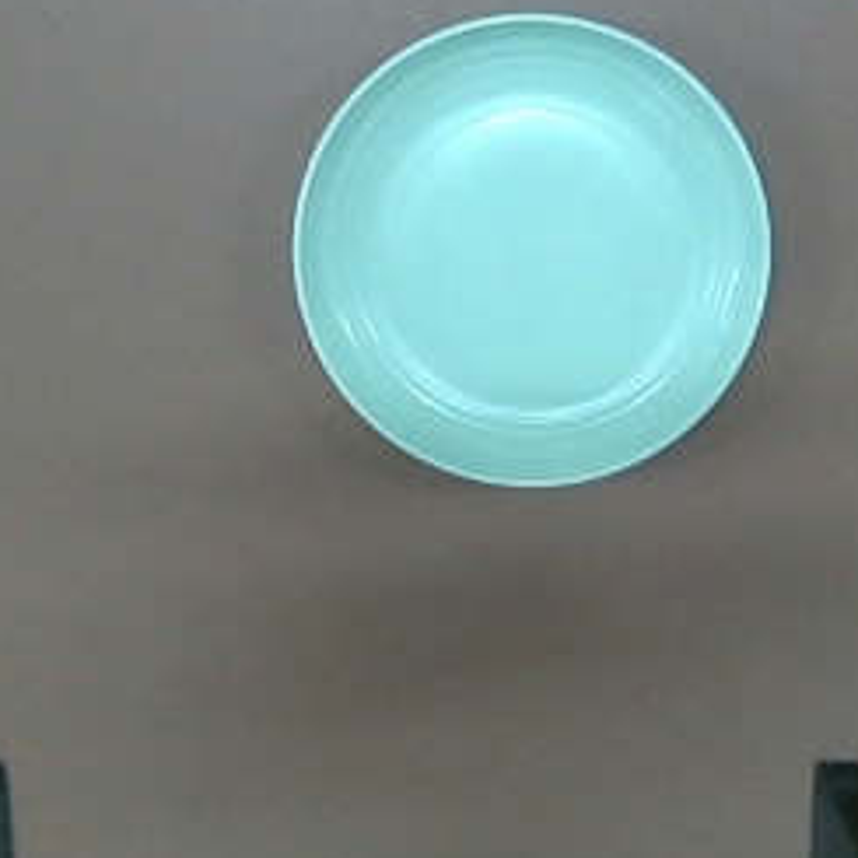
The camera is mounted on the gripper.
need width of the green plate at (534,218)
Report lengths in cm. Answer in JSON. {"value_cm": 19.6}
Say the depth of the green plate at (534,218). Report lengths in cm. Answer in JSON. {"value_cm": 58.3}
